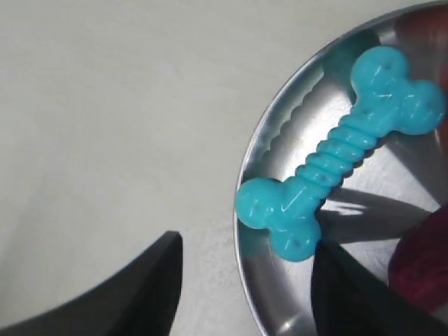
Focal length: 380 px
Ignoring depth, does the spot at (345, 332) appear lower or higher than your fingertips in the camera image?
In the camera image, the spot at (345, 332) appears lower than the fingertips.
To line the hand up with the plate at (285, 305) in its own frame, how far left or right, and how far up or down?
You'd move 0.028 metres right and 0.090 metres down.
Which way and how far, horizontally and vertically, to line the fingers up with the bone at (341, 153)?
Slide 0.057 metres right and 0.006 metres up.
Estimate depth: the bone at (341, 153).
0.214 metres.
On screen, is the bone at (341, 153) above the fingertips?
Yes.
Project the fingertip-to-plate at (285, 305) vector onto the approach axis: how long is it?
Something like 0.091 metres.
